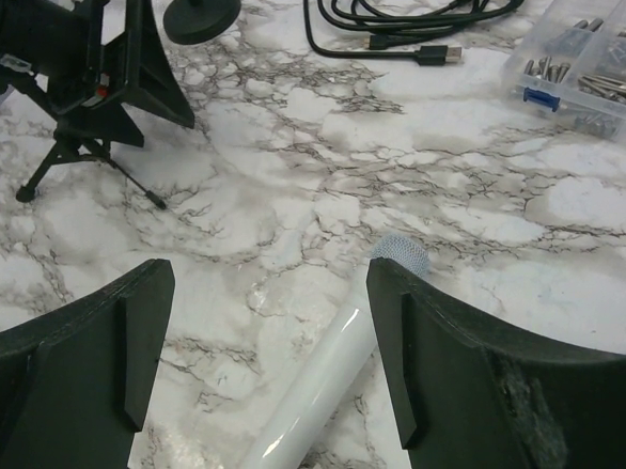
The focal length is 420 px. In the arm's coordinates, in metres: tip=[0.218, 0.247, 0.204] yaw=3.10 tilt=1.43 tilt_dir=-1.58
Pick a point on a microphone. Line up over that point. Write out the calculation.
Microphone: at (346, 345)
Going straight down, the gripper lands at: (341, 364)
Gap right in the image ≈ 0.004 m
Gap up in the image ≈ 0.012 m
Image right, in the arm's axes = (cos(yaw), sin(yaw)) = (cos(3.10), sin(3.10)) = (-0.999, 0.042)
Image up, in the arm's axes = (-sin(yaw), cos(yaw)) = (-0.042, -0.999)
Move = gap right × image right + gap up × image up = 0.004 × (-0.999, 0.042) + 0.012 × (-0.042, -0.999) = (-0.005, -0.012) m
New position = tip + move = (0.218, 0.247) + (-0.005, -0.012) = (0.213, 0.235) m
Distance to move = √((-0.005)² + (-0.012)²) = 0.013 m
Lined up to begin with (within 0.02 m)? 0.013 < 0.02, so yes
